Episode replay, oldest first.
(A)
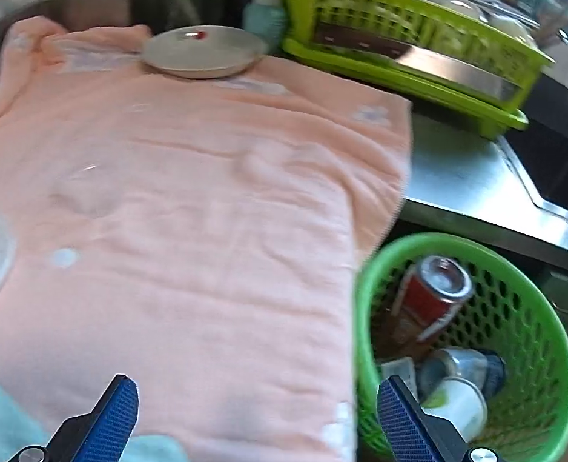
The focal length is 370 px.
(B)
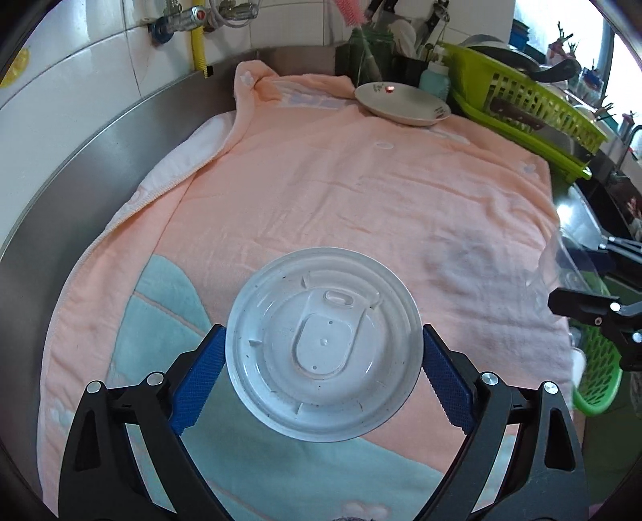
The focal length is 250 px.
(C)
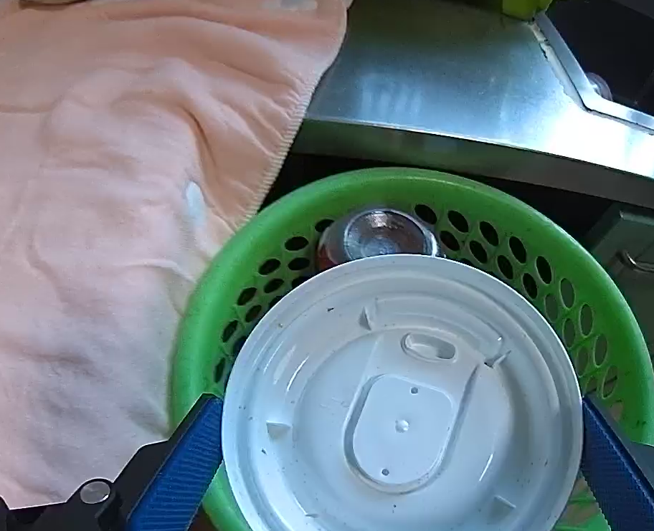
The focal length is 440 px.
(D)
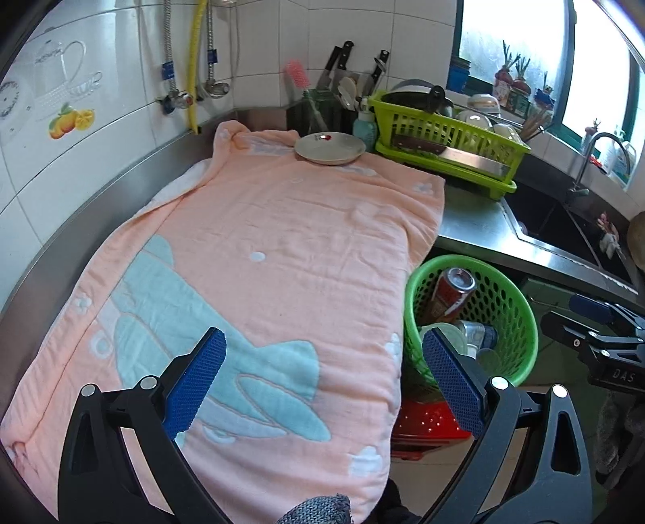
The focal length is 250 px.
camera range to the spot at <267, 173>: 21.0 inches.
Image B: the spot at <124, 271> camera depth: 6.9 inches.
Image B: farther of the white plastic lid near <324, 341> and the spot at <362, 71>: The spot at <362, 71>.
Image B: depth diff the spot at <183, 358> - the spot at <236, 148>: -8.5 inches.
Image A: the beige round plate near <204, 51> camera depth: 20.6 inches.
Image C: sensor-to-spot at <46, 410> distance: 5.8 inches.
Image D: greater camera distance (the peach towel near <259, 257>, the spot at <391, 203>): The spot at <391, 203>.
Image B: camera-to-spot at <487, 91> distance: 11.5 inches.
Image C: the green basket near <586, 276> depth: 9.9 inches.
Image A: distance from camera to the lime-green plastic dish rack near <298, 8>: 17.4 inches.
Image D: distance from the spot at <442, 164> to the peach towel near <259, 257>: 18.2 inches.
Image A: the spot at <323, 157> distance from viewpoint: 14.3 inches.
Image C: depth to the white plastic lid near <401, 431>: 4.3 inches.
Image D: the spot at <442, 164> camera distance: 20.2 inches.
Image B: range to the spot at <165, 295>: 7.0 inches.
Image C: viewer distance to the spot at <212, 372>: 8.4 inches.
